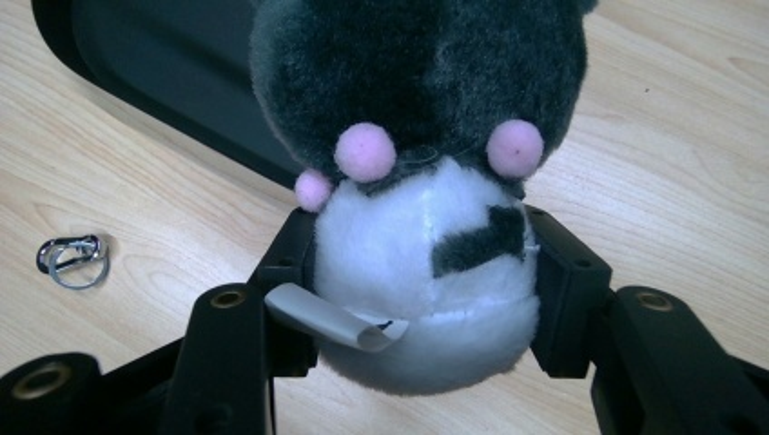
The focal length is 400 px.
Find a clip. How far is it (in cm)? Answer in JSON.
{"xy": [89, 247], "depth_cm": 25.2}
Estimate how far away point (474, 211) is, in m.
0.075
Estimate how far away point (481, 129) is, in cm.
7.6
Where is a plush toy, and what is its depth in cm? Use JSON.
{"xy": [418, 91], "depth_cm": 7.3}
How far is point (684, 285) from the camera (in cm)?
22.8
